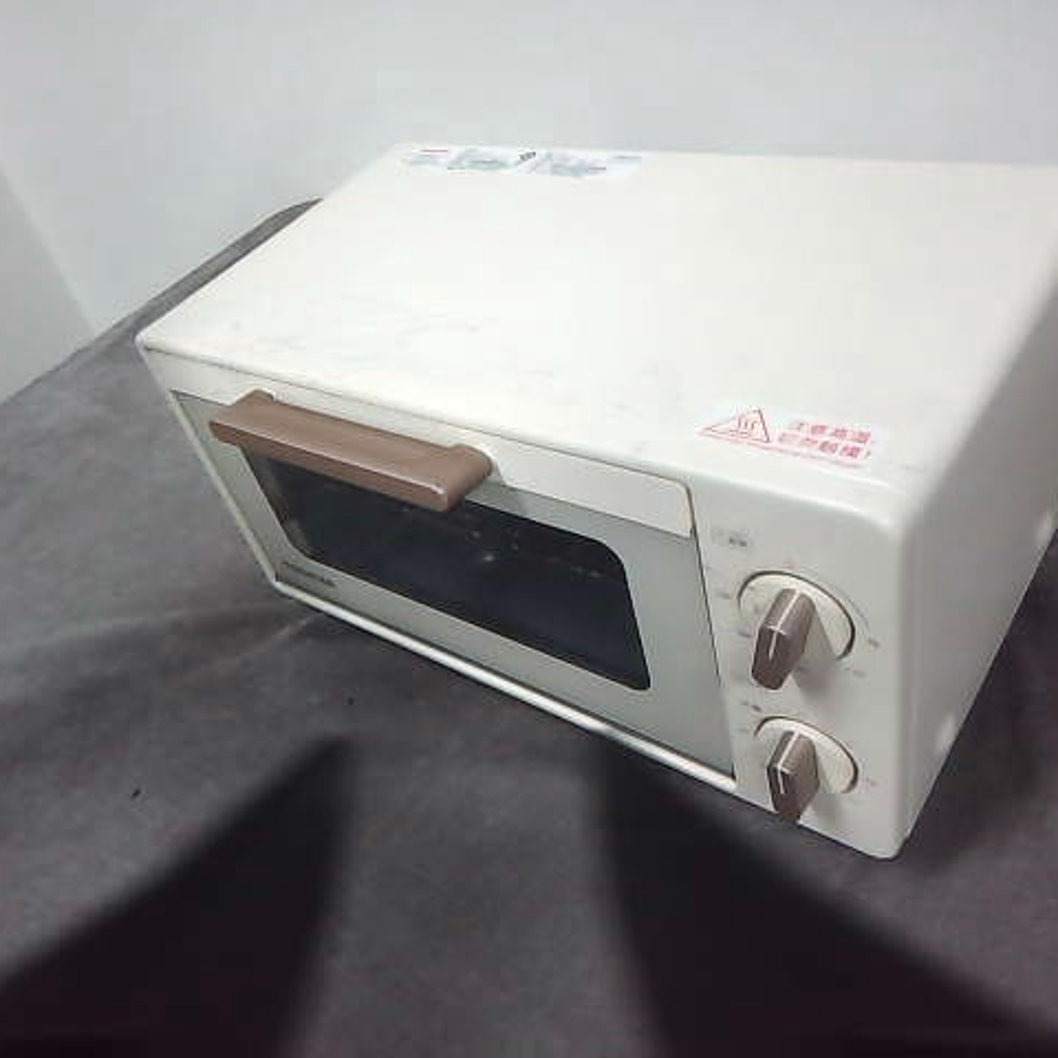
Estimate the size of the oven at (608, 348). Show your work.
Physical span ≈ 38.7 cm
Opposite edges: (306, 211), (1045, 546)
Span in the image = √((1045 - 306)² + (546 - 211)²) = 811 px
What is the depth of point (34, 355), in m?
1.620
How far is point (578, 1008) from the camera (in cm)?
39.2
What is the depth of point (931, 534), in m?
0.286
